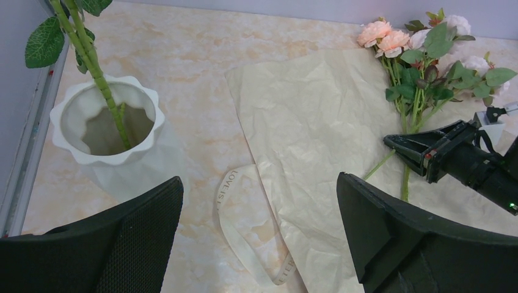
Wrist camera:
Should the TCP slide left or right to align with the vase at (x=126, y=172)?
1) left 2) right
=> 1) left
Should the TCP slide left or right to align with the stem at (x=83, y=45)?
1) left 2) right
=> 1) left
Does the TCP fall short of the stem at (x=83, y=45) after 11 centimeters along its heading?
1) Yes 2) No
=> 2) No
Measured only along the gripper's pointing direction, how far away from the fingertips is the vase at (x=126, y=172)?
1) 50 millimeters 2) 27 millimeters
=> 2) 27 millimeters
